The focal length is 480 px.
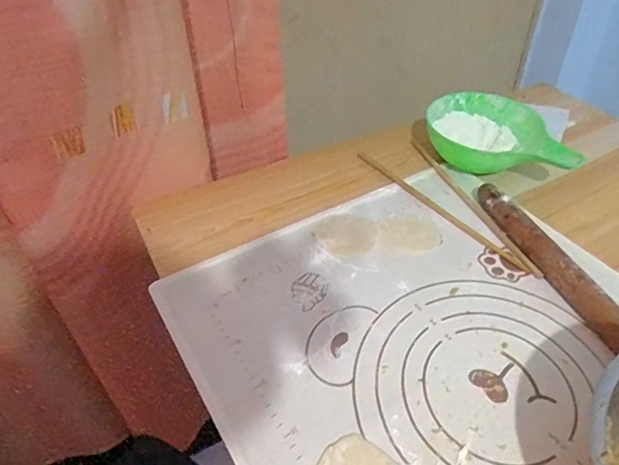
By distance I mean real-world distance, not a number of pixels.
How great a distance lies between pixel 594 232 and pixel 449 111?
0.24 metres

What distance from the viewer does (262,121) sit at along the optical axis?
0.66 m

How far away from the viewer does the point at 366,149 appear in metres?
0.64

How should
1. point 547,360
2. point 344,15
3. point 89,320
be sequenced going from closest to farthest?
point 547,360 < point 89,320 < point 344,15

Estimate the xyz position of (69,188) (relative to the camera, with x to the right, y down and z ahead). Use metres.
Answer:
(-0.234, -0.043, 0.487)

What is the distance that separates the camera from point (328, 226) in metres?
0.52

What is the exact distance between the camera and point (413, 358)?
401 millimetres

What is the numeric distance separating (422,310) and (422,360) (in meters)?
0.05

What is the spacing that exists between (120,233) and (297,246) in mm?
204

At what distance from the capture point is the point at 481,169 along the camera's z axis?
1.829 feet

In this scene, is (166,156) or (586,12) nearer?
(166,156)

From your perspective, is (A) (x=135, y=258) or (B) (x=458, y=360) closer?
(B) (x=458, y=360)

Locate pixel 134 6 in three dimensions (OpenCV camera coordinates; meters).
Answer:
(-0.156, -0.203, 0.442)

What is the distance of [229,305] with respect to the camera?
44.9 cm

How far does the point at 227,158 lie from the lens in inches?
27.12

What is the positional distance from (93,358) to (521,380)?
514 millimetres

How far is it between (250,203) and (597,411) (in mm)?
394

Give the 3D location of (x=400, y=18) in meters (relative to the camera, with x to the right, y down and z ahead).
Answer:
(0.187, -0.439, 0.964)

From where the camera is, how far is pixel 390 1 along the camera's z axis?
36.50 inches

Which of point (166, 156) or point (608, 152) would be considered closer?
point (166, 156)

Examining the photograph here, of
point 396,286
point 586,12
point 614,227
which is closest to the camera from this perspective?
point 396,286

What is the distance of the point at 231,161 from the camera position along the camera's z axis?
27.21 inches
